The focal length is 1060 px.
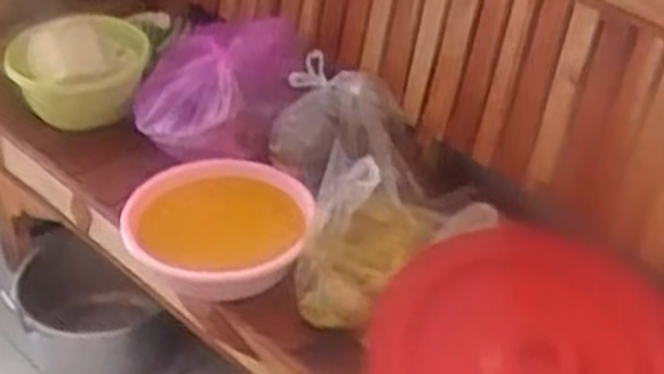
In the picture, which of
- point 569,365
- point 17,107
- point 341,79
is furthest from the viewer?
point 17,107

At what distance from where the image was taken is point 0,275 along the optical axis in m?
1.846

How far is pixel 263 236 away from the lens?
1.331m

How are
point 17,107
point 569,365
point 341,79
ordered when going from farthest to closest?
point 17,107
point 341,79
point 569,365

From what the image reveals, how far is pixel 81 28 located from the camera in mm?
1587

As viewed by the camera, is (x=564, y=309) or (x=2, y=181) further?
(x=2, y=181)

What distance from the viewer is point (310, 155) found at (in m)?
1.410

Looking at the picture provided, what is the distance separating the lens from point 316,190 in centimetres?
139.5

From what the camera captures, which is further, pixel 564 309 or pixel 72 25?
pixel 72 25

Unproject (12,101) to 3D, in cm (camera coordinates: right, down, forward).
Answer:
(-46.7, -12.5, 158.2)

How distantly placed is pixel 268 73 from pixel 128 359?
576mm

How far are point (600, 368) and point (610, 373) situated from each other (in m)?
0.012

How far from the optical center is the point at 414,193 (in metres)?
1.440

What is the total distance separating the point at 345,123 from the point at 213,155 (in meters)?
0.182

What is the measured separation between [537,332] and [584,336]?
6.0 cm

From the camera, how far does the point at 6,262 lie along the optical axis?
185.5cm

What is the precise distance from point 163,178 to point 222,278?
159 mm

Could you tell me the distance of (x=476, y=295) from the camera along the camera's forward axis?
131.0 cm

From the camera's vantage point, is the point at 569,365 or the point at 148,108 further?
the point at 148,108

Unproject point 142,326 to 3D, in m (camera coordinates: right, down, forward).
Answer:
(-0.307, 0.225, 1.723)

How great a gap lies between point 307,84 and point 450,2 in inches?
8.50

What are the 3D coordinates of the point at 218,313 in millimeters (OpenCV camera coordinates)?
(-146, 162, 1360)

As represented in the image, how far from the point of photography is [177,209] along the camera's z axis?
1.353 metres
